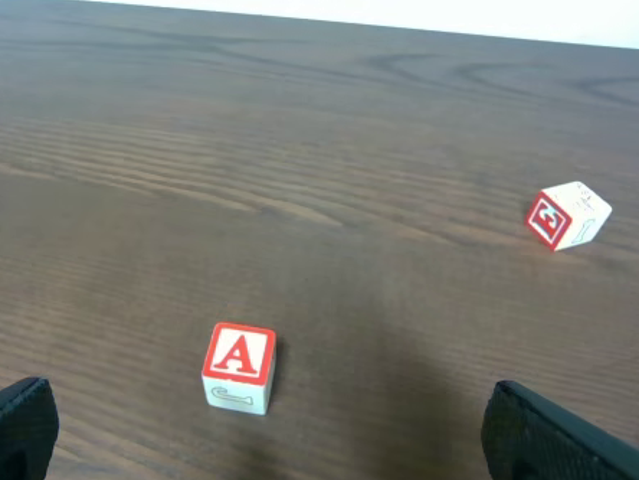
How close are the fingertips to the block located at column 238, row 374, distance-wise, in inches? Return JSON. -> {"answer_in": 4.8}
